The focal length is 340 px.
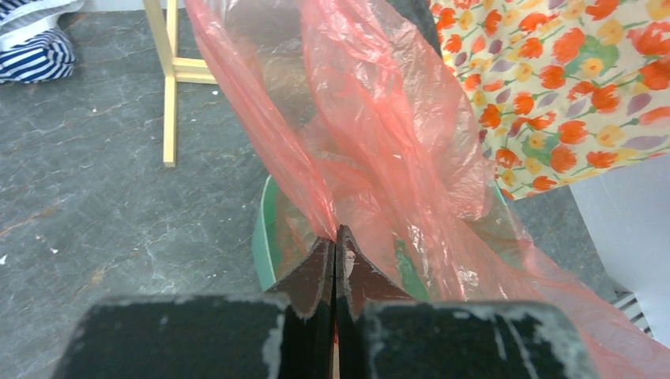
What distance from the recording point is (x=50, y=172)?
1.379ft

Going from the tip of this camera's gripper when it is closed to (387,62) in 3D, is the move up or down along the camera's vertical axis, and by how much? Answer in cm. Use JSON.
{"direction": "up", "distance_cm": 7.8}

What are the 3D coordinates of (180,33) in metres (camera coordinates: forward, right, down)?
(0.517, -0.244, -0.240)

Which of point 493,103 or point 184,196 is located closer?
point 184,196

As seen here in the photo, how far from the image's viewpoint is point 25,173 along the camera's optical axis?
413mm

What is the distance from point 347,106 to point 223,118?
405 mm

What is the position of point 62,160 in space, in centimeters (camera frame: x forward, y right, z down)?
(42.8, -35.2, -3.8)

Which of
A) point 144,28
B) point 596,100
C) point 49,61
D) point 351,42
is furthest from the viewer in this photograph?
point 144,28

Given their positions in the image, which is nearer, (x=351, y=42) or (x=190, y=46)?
(x=351, y=42)

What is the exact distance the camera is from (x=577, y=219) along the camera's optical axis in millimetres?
692

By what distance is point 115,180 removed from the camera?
441 millimetres

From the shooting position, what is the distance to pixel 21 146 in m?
0.418

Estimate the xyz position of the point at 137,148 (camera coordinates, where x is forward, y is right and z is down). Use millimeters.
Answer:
(459, -275, -58)

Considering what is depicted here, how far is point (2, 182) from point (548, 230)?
2.793 ft

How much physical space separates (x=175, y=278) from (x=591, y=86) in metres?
0.588

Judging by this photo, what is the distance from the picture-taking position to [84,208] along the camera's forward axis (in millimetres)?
423

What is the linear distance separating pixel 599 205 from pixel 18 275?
0.957 metres

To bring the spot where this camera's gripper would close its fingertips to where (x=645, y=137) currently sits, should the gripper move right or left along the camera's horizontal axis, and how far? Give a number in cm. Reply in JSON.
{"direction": "right", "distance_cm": 35.8}

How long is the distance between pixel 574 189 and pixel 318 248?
80.0 cm

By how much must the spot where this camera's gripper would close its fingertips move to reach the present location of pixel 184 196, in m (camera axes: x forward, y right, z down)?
(0.315, -0.211, -0.011)

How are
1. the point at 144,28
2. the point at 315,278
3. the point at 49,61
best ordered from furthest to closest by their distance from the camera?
the point at 144,28 → the point at 49,61 → the point at 315,278

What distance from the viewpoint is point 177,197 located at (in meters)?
0.461

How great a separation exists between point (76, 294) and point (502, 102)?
0.642 m

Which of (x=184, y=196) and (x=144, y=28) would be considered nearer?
(x=184, y=196)

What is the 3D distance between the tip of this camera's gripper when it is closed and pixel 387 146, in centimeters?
4.4

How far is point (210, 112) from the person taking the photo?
19.79 inches

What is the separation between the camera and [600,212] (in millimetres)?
700
